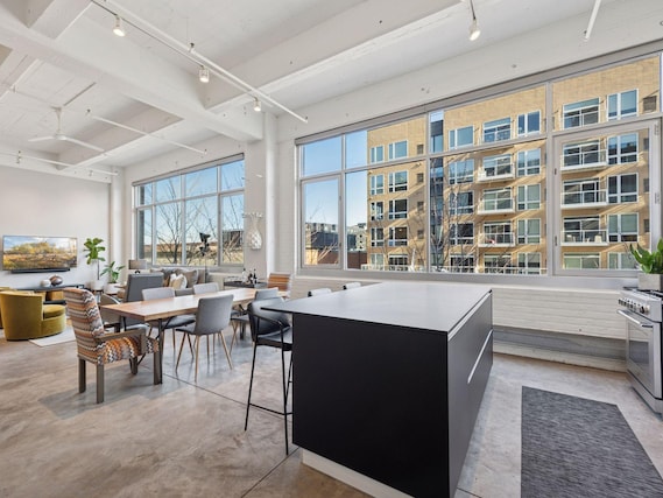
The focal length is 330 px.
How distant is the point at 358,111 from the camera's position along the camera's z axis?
18.2ft

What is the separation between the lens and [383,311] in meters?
1.97

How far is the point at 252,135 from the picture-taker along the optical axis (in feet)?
20.5

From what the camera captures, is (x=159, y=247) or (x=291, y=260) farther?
(x=159, y=247)

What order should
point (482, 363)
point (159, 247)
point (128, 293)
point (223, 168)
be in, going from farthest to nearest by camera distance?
1. point (159, 247)
2. point (223, 168)
3. point (128, 293)
4. point (482, 363)

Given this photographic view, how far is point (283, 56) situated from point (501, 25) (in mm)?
2686

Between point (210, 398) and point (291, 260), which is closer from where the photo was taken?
point (210, 398)

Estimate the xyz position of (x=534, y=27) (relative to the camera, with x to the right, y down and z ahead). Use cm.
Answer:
(243, -267, 414)

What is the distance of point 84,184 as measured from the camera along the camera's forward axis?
9198 mm

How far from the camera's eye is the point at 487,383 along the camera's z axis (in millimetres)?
3415

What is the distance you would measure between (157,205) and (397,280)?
7.45 meters

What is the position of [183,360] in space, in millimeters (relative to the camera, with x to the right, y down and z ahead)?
(-1819, 1368, 3998)

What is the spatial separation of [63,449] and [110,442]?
277mm

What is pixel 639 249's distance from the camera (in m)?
3.61

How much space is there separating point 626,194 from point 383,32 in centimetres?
323

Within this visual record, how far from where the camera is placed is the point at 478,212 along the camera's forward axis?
471 centimetres

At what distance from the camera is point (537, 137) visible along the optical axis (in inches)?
169

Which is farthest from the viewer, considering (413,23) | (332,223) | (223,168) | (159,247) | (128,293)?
(159,247)

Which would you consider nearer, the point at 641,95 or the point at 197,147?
the point at 641,95

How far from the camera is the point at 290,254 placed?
641 centimetres

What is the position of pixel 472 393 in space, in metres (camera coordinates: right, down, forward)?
(0.88, 0.91, 2.15)

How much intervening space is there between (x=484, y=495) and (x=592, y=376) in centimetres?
261

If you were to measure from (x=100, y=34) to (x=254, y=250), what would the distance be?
3917 mm
